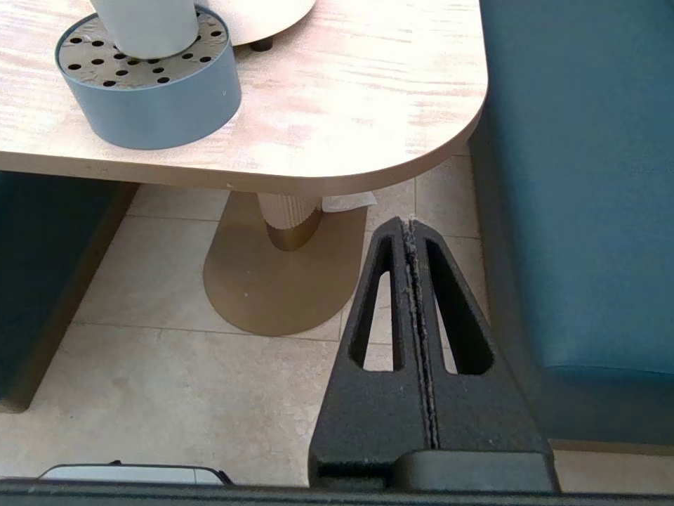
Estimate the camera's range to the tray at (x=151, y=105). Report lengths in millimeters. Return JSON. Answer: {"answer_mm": 306}
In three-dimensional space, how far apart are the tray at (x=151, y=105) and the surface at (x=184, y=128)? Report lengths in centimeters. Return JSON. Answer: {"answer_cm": 2.9}
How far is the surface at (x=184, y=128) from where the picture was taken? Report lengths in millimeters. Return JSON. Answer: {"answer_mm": 329}
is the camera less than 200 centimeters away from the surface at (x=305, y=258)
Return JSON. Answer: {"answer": true}
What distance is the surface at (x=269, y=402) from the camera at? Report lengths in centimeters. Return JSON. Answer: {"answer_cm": 94.2}
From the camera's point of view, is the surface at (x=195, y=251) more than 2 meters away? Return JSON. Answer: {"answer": false}
